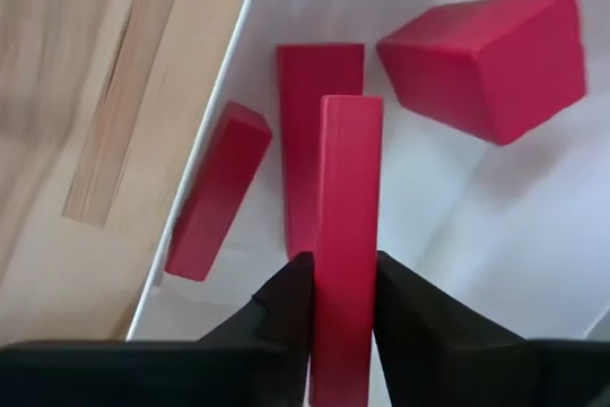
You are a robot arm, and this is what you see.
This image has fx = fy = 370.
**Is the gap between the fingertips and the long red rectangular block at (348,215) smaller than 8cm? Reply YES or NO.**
YES

